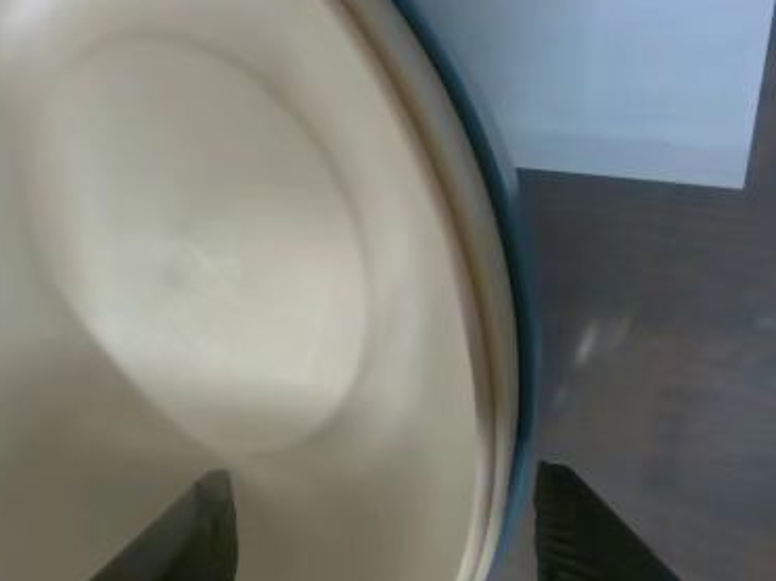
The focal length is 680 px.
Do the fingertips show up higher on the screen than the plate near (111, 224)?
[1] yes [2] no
2

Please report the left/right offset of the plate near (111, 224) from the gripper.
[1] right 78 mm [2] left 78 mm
2

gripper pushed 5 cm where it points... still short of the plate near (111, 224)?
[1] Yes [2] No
1

